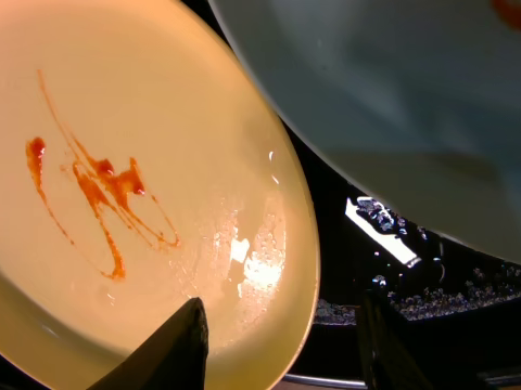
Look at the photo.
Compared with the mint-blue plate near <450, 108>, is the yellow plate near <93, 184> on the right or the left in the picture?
left
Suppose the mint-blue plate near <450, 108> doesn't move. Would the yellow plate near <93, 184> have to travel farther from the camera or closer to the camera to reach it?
closer
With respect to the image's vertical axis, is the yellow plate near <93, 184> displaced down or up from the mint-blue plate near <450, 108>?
down
